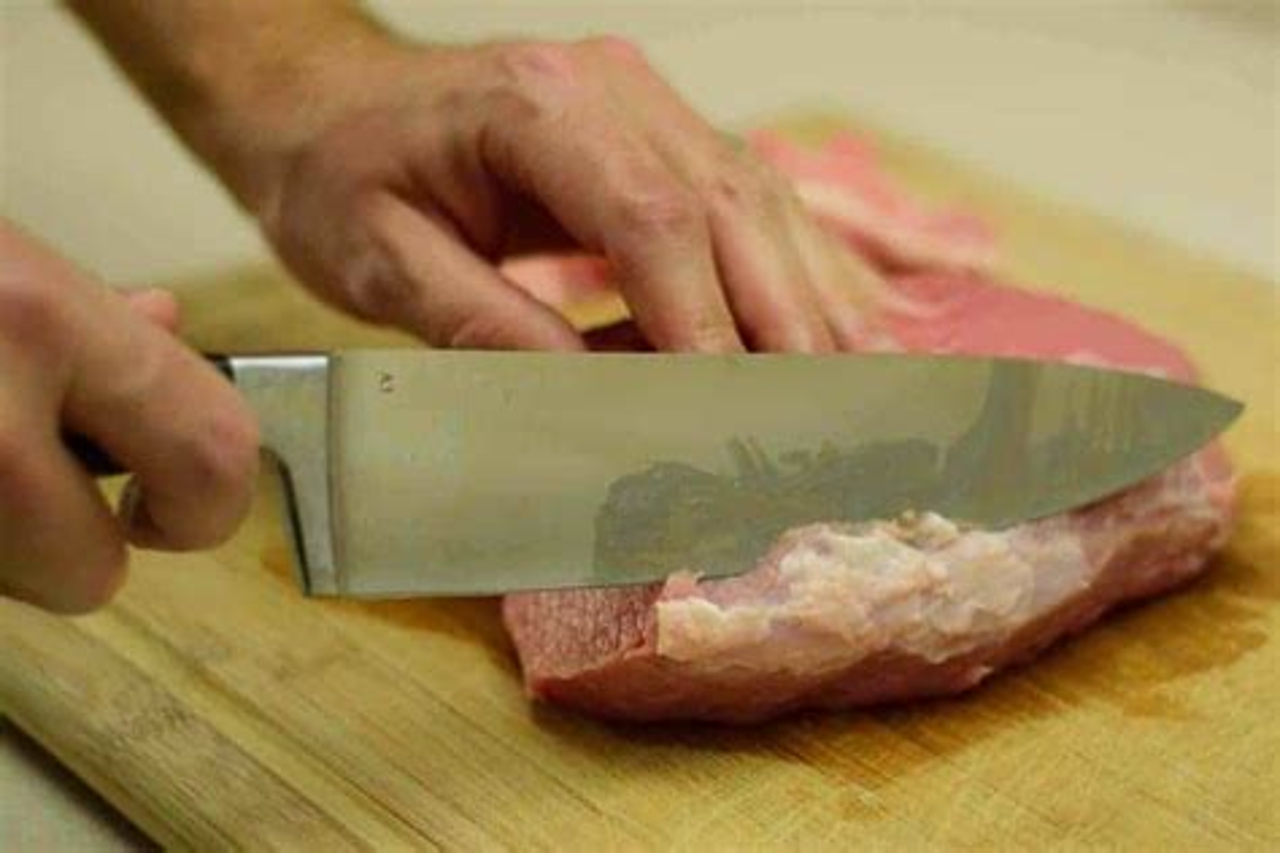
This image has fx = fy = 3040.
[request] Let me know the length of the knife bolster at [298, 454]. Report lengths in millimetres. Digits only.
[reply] 49
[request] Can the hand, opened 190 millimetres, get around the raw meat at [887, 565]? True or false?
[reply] true
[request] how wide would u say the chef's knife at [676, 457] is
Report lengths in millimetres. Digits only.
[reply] 46
